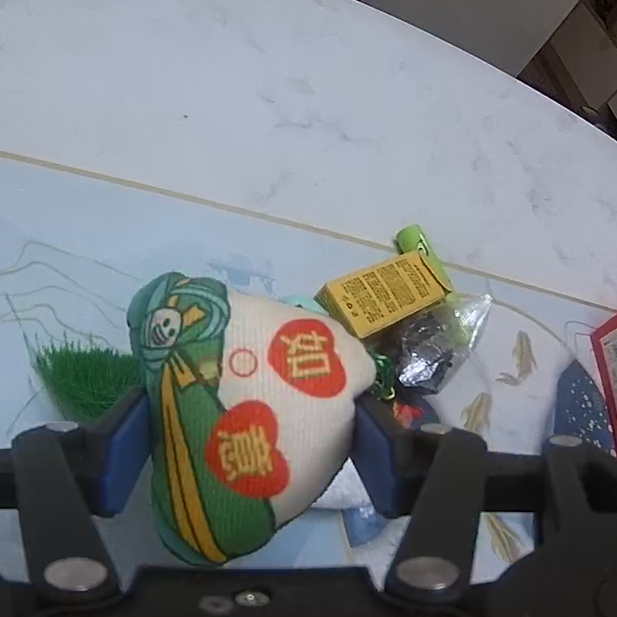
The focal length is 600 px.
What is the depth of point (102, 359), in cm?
24.9
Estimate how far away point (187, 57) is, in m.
0.390
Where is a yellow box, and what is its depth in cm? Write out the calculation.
Pixel: (376, 296)
Endpoints: (370, 267), (396, 321)
Size in pixels = √((396 - 370)² + (321 - 267)²) = 60 px
Real size ≈ 3.1 cm
Distance = focal length · real size / size in pixels = 600 · 3.1 / 60 = 31.0 cm
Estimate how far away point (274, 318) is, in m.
0.148
